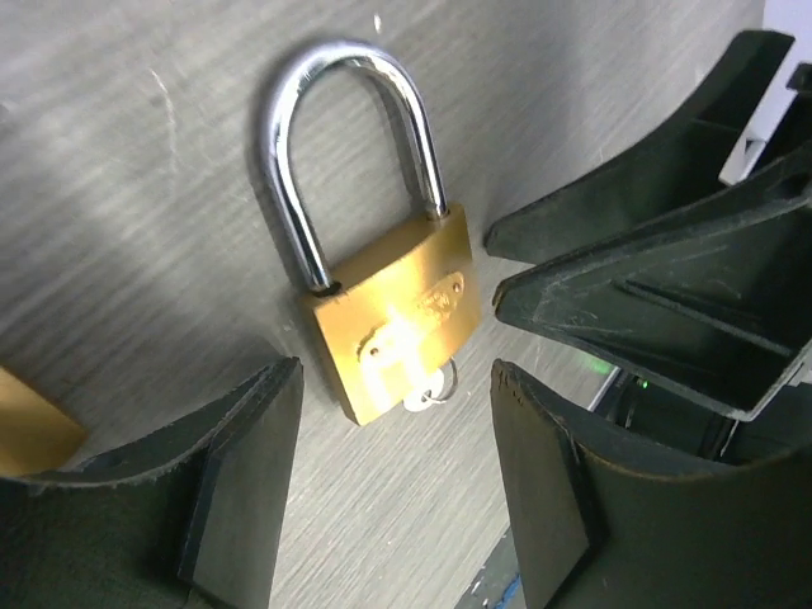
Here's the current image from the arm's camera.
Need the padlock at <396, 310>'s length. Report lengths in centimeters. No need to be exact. Looks like 11 cm.
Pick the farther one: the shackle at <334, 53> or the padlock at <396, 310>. The padlock lies farther out.
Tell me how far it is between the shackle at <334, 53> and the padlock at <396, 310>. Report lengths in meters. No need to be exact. Close to 0.07 m.
